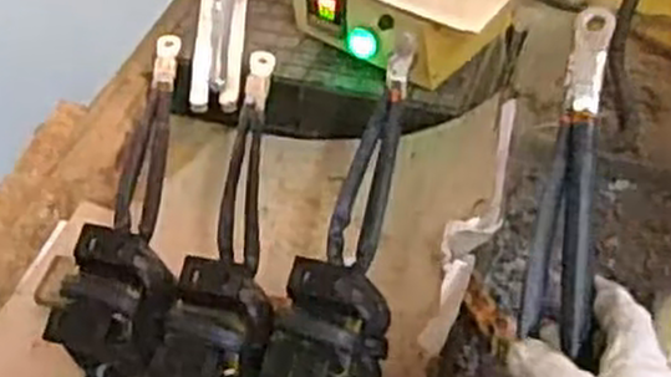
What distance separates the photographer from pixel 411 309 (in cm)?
82.6

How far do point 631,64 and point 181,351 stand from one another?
1.954ft

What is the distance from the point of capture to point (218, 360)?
745mm

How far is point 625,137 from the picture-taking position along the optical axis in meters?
1.004

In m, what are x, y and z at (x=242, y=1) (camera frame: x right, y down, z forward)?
(-0.102, -0.203, 1.088)

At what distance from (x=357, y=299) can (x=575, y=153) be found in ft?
0.800

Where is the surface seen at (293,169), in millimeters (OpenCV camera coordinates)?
(-42, -18, 980)

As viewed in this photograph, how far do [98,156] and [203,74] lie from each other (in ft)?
0.458

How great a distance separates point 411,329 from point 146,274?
22.2 cm

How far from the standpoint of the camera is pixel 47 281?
876mm

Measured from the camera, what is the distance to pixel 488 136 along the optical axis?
885 millimetres

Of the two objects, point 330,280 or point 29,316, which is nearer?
point 330,280

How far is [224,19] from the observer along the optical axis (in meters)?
1.065

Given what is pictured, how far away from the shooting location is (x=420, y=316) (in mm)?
813

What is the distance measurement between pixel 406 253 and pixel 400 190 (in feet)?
0.233

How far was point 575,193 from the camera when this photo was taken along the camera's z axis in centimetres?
55.0

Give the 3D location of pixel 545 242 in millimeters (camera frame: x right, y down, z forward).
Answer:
(116, 30, 543)

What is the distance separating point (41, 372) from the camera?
2.684 ft

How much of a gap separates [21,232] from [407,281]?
369 mm
